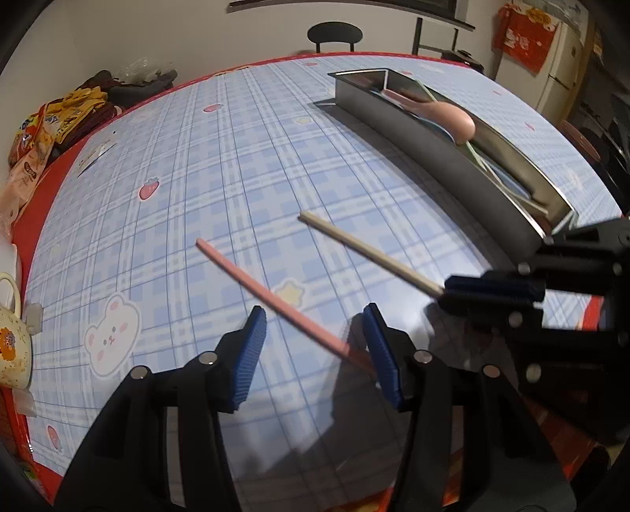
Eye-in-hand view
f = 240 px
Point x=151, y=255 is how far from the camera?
About 15 centimeters.
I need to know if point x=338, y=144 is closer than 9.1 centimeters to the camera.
No.
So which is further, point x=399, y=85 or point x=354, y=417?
My answer is point x=399, y=85.
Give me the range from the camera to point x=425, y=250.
That's 15 centimeters.
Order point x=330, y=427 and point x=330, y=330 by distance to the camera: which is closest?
That would be point x=330, y=427.
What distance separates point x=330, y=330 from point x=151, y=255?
Somewhere around 14 centimeters.
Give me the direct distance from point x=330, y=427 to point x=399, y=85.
About 35 centimeters.
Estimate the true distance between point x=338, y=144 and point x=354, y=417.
Looks like 21 centimeters.
